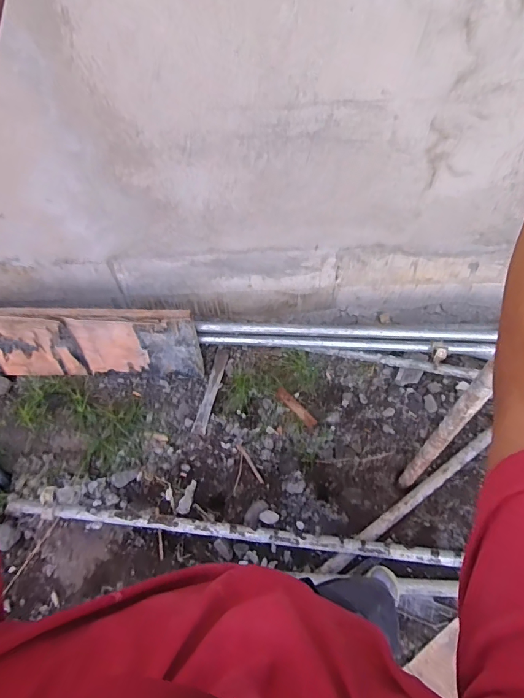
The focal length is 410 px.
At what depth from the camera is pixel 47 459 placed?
5.868 feet

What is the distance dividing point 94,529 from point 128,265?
1079mm

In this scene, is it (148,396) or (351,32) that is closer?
(351,32)

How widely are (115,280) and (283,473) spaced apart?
1.107 m

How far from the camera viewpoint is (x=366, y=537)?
1.471 meters

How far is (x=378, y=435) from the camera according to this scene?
70.63 inches

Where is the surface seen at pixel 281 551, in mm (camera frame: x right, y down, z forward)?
(72, 750, 1535)

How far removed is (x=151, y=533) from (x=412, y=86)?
5.698ft

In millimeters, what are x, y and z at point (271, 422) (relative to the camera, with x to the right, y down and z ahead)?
(43, 334, 1870)

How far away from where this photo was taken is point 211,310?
2.006 m

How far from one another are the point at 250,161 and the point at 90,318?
3.005ft

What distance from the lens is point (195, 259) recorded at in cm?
174.2

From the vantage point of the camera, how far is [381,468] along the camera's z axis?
1693mm

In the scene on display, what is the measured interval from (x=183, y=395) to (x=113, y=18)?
138.8cm

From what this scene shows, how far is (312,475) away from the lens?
5.722ft

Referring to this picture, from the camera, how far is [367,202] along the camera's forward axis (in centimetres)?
150.4

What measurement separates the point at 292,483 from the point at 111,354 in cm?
94.5

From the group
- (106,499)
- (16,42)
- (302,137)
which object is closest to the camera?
(16,42)

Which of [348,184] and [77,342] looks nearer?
[348,184]

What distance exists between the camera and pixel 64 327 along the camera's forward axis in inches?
68.44

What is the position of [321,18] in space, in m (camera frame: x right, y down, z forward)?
(0.150, -0.836, 1.045)

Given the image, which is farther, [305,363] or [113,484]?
[305,363]

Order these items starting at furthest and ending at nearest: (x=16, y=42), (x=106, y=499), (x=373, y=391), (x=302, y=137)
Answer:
(x=373, y=391) → (x=106, y=499) → (x=302, y=137) → (x=16, y=42)
